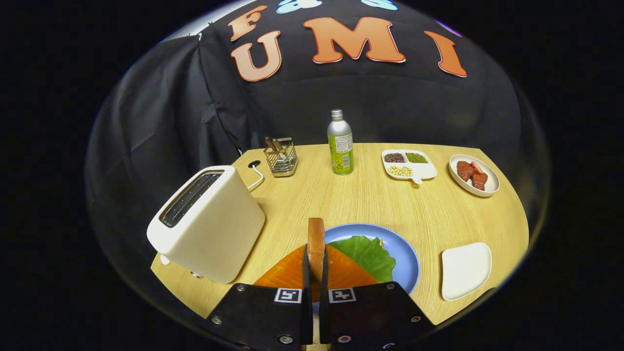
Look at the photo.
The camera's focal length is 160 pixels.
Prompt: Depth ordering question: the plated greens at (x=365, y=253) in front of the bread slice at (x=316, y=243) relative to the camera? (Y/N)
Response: N.

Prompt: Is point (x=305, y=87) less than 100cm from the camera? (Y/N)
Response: Y.

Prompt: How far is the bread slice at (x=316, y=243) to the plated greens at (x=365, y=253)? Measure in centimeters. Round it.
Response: 14cm.

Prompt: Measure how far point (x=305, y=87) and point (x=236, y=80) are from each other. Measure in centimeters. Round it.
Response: 45cm.

